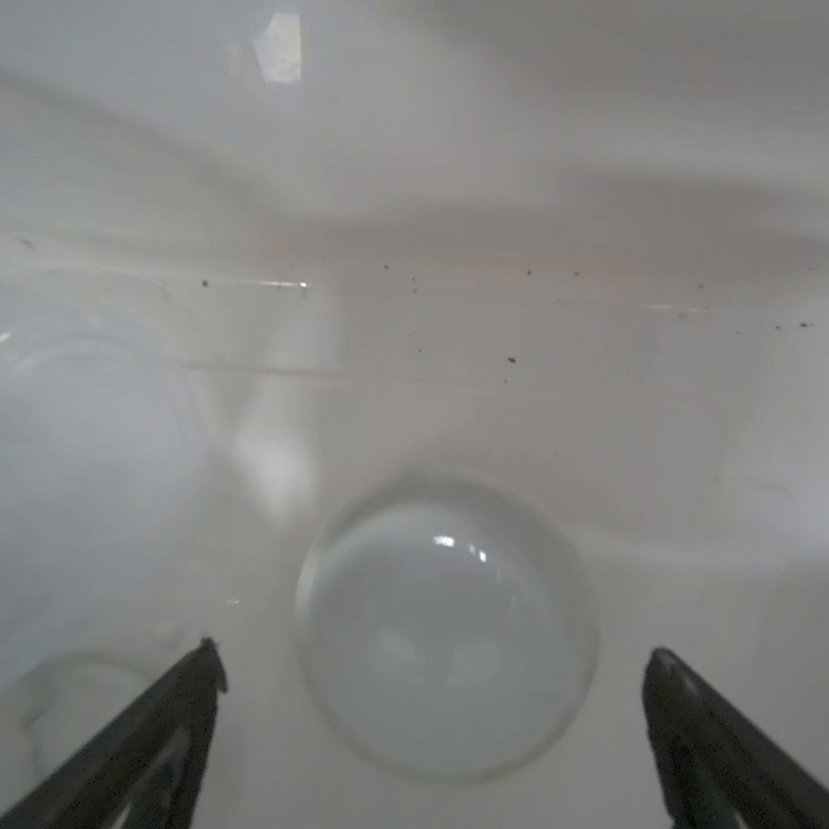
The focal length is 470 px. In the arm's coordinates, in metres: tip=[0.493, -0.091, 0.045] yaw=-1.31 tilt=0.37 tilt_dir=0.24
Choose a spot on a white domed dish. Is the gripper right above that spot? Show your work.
White domed dish: pixel (447, 620)
Spot straight below the gripper: (423, 605)
Offset right in the image ≈ 0.006 m
Offset up in the image ≈ -0.004 m
Image right, in the arm's axes = (cos(yaw), sin(yaw)) = (cos(-1.31), sin(-1.31)) = (0.258, -0.966)
Image up, in the arm's axes = (-sin(yaw), cos(yaw)) = (0.966, 0.258)
Move = offset right × image right + offset up × image up = 0.006 × (0.258, -0.966) + (-0.004) × (0.966, 0.258) = (-0.002, -0.007) m
New position = tip + move = (0.493, -0.091) + (-0.002, -0.007) = (0.491, -0.098) m
Length of the move = √((-0.002)² + (-0.007)²) = 0.007 m
Lined up (within 0.02 m)? 0.007 < 0.02, so yes
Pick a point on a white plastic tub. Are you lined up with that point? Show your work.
White plastic tub: pixel (718, 401)
Spot straight below the gripper: (423, 605)
Offset right in the image ≈ 0.075 m
Offset up in the image ≈ 0.050 m
Image right, in the arm's axes = (cos(yaw), sin(yaw)) = (cos(-1.31), sin(-1.31)) = (0.258, -0.966)
Image up, in the arm's axes = (-sin(yaw), cos(yaw)) = (0.966, 0.258)
Move = offset right × image right + offset up × image up = 0.075 × (0.258, -0.966) + 0.050 × (0.966, 0.258) = (0.068, -0.060) m
New position = tip + move = (0.493, -0.091) + (0.068, -0.060) = (0.561, -0.151) m
Length of the move = √(0.068² + (-0.060)²) = 0.091 m
Lined up (within 0.02 m)? 0.091 ≥ 0.02, so no
